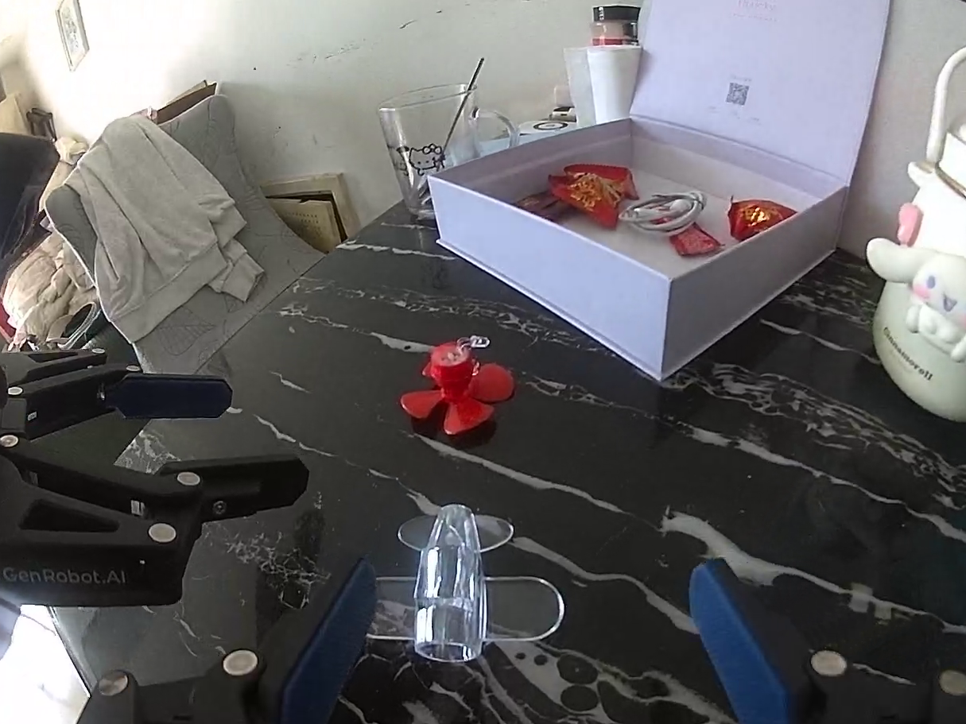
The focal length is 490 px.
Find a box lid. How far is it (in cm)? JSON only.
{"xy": [718, 28], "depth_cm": 28.4}
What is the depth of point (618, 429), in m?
0.219
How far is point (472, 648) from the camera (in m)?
0.149
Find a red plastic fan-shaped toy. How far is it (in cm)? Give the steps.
Pixel: (466, 383)
Opposite edges: (429, 359), (490, 417)
Apparent span = √((490 - 429)² + (417 - 359)²) = 84 px
Physical span ≈ 3.9 cm
Distance = focal length · physical span / apparent span = 490 · 3.9 / 84 = 22.8 cm
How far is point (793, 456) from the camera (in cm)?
19.8
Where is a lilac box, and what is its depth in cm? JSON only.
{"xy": [780, 42], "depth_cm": 25.3}
